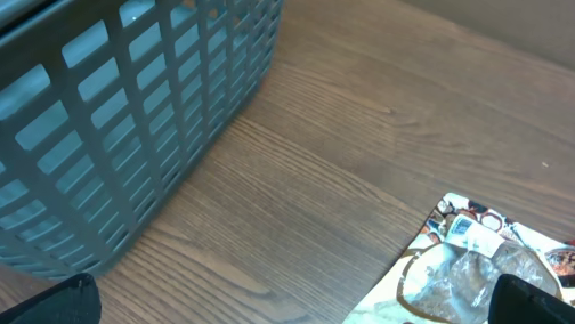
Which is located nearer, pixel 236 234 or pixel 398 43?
pixel 236 234

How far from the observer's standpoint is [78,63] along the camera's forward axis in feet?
0.543

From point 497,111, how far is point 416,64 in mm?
130

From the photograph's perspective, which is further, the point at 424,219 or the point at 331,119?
the point at 331,119

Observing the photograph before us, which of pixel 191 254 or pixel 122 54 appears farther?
pixel 191 254

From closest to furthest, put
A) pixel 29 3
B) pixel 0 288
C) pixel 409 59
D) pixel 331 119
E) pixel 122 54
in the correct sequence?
pixel 29 3, pixel 122 54, pixel 0 288, pixel 331 119, pixel 409 59

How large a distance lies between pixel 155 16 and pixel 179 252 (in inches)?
9.07

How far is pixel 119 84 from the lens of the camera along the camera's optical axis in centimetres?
20.1

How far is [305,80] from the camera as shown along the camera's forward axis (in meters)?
0.507

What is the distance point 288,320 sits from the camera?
33.1cm

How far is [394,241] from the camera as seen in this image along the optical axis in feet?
1.255

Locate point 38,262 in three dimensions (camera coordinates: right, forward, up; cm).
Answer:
(-16.5, 24.3, -6.7)

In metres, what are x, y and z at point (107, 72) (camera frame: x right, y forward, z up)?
(-0.096, 0.197, 0.048)

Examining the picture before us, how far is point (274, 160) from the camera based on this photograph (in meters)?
0.429

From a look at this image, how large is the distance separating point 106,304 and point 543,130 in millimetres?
558

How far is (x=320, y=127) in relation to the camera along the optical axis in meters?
0.461

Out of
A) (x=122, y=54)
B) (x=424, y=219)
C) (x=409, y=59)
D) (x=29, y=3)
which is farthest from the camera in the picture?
(x=409, y=59)

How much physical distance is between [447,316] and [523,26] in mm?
501

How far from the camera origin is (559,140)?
0.484 metres

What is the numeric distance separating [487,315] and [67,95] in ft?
0.605

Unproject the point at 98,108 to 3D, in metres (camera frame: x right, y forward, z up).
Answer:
(-0.102, 0.200, 0.029)

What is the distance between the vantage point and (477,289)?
0.331m

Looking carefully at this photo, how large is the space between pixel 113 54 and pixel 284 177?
25.6 cm
